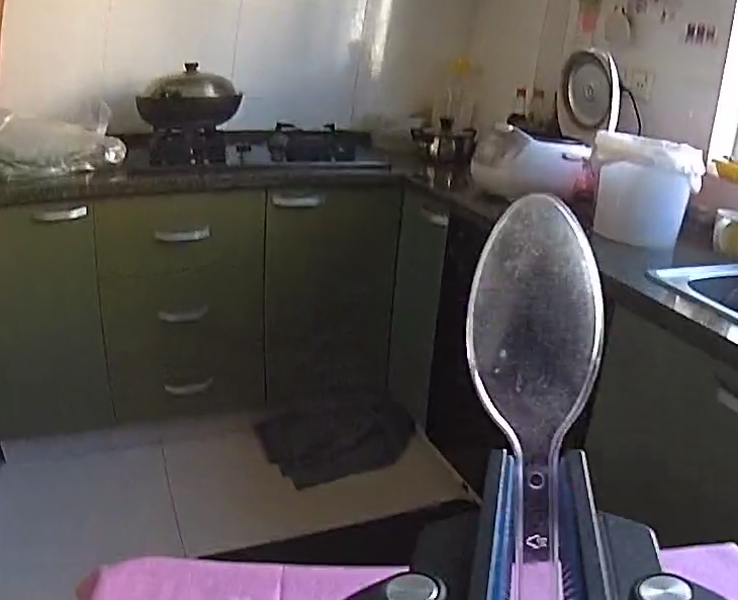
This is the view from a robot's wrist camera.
Give me the depth of point (175,88).
a: 1.59 metres
b: 0.77 metres
Answer:
a
Seen from the camera, which is farther off, point (202,144) or point (707,180)?
a: point (707,180)
b: point (202,144)
Answer:
b
Answer this for the image: point (444,97) closer to the camera than point (104,98)?
a: Yes
b: No
Answer:
b
Next, the distance between point (104,98) and point (150,204).
a: 0.40 metres
b: 0.61 metres
c: 0.93 metres
d: 0.26 metres
Answer:
b
How much distance lies between point (175,88) and point (202,144), point to point?
a: 0.13 metres
b: 0.21 metres
c: 0.55 metres
d: 0.34 metres
Answer:
b
Depth of point (619,341) from the viewer?
a: 1.00 metres
b: 1.69 metres
Answer:
a
